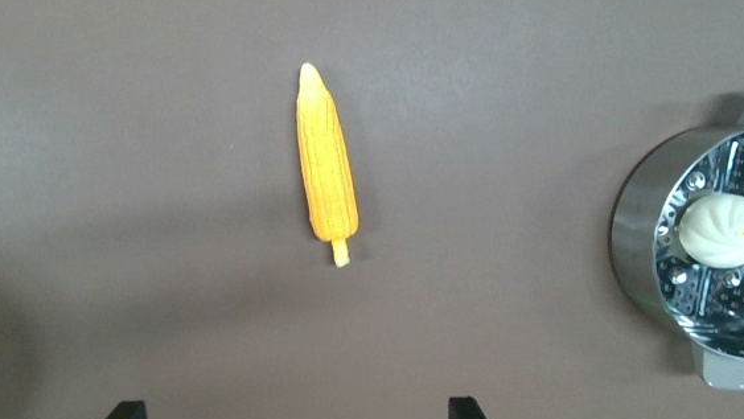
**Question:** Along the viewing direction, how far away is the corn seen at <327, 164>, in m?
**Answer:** 0.518

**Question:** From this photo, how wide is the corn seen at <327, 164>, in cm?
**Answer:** 5.2

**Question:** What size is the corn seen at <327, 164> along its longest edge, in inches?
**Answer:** 8.5

